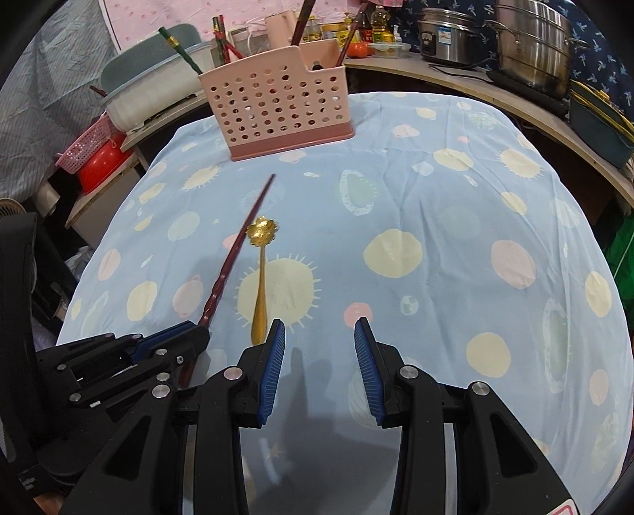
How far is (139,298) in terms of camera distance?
0.199 meters

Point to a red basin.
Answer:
(101, 166)

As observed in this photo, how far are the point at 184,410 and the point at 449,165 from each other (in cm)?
30.4

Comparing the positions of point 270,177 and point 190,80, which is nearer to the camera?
point 270,177

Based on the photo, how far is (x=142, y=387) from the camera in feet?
0.250

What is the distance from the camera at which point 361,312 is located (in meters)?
0.161

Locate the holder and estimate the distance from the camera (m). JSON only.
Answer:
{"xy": [277, 106], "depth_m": 0.262}

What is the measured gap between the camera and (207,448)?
1.77 inches

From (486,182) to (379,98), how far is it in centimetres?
26.4

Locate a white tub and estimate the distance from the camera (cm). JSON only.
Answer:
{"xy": [155, 94], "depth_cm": 49.2}

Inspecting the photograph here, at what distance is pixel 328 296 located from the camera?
0.172 m

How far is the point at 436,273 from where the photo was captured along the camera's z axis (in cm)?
16.6

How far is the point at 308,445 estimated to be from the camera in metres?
0.113

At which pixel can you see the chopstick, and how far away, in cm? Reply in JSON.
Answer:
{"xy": [232, 255], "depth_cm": 21.0}

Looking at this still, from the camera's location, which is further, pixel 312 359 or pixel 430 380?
pixel 312 359

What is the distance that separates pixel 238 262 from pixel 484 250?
0.208 m

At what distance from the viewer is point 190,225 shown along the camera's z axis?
0.826 ft

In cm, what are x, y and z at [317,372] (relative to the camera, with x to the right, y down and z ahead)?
(-0.1, 6.5, 14.0)

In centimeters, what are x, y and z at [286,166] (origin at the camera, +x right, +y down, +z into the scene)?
(-4.0, -12.3, 28.3)

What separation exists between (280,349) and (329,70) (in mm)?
300

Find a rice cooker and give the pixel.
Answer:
(447, 35)

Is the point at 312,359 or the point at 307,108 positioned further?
the point at 307,108
